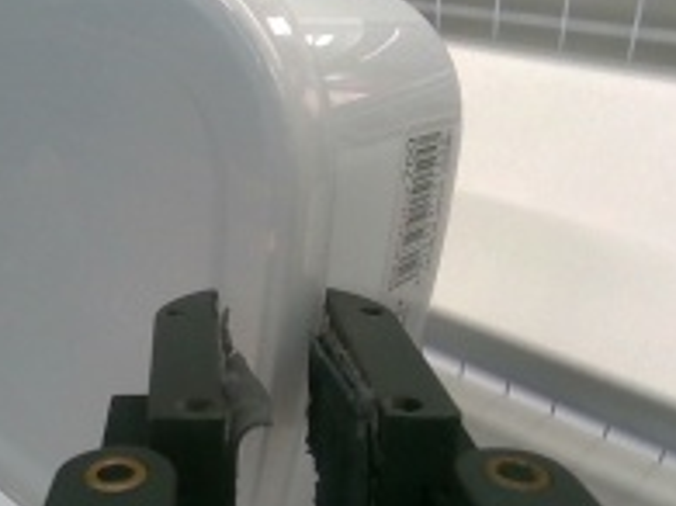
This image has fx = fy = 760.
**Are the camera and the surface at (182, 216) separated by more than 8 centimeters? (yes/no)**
yes

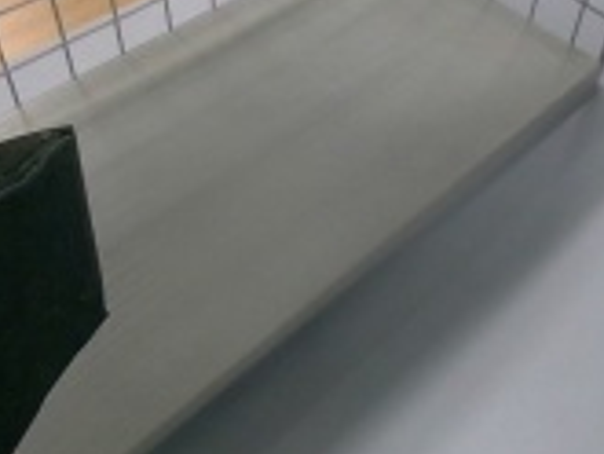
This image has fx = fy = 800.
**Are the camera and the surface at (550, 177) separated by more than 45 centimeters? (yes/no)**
no

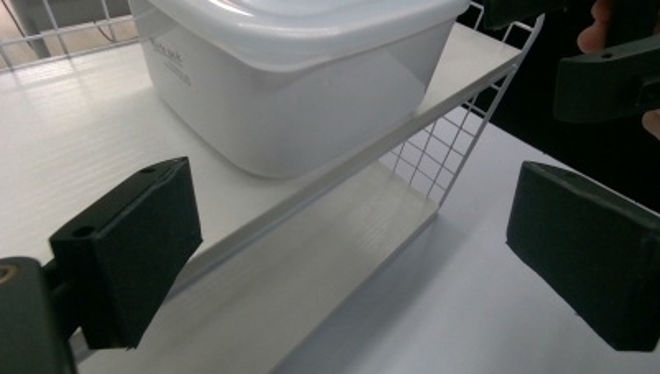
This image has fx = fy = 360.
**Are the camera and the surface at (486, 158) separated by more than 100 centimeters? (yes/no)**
no

